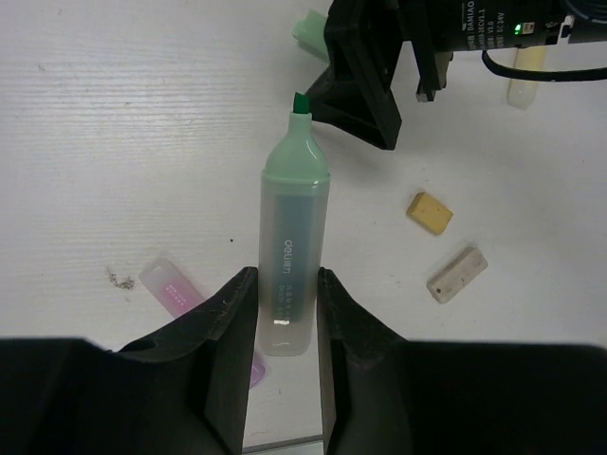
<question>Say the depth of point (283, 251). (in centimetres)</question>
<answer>13.3</answer>
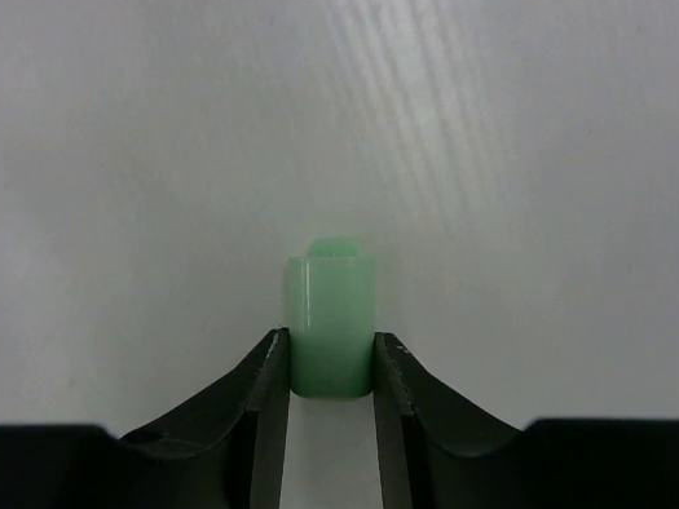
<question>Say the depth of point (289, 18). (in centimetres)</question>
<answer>14.8</answer>
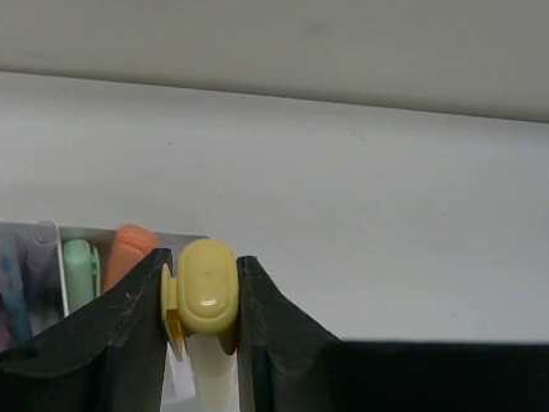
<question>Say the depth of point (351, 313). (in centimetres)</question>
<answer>40.6</answer>
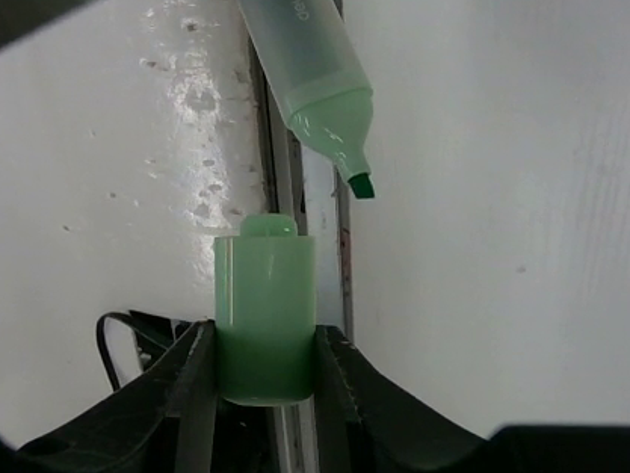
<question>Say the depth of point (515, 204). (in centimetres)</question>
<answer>30.4</answer>
